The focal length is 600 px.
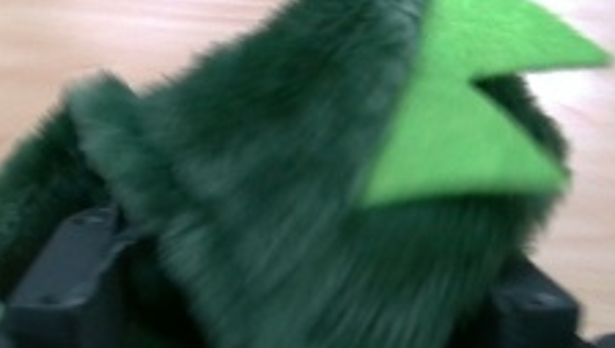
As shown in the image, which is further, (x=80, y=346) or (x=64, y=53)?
(x=64, y=53)

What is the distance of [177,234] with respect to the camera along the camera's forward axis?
3.41 inches

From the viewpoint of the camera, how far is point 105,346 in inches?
3.04

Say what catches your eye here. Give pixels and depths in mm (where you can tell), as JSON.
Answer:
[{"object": "plush", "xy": [284, 228], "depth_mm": 83}, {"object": "light green felt spike", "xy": [462, 80]}]

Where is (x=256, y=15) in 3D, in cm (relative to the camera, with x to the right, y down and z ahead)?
(-2.9, -8.7, 33.4)

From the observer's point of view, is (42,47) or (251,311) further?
(42,47)

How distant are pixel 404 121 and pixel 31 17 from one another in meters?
0.319

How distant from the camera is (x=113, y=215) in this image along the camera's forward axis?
0.093 metres

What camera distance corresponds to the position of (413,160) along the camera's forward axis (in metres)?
0.084

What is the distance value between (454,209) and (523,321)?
1.7 centimetres

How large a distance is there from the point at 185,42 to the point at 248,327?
261 mm

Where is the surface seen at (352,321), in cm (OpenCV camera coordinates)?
(0.6, 2.0, 8.1)

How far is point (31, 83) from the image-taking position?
298 millimetres

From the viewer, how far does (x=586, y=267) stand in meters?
0.224

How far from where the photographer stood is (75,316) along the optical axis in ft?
0.221

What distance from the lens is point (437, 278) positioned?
0.271ft

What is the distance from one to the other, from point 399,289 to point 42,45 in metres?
0.299
